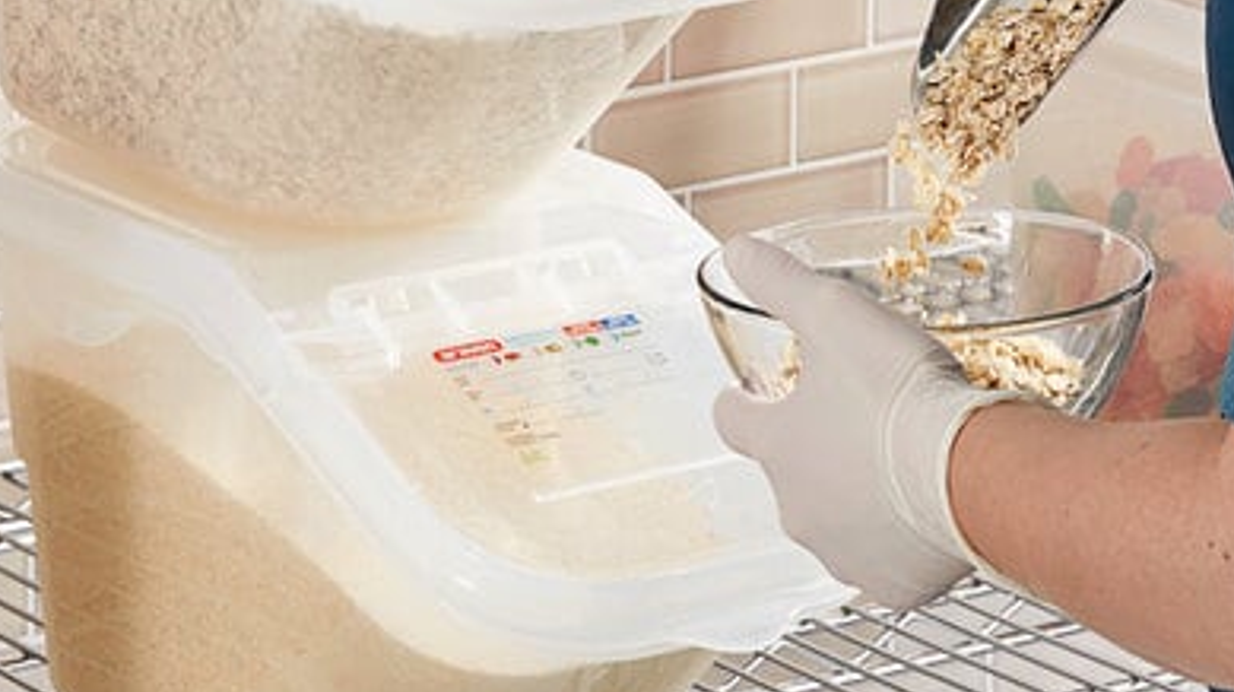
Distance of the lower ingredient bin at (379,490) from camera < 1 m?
No.

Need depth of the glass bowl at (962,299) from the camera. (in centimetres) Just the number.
212.5

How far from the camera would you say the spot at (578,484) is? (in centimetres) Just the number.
210.2

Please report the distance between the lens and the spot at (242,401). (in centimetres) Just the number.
211.5

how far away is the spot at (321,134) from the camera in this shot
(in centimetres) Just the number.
206.8

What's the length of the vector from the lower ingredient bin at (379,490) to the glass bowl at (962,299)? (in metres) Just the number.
0.250

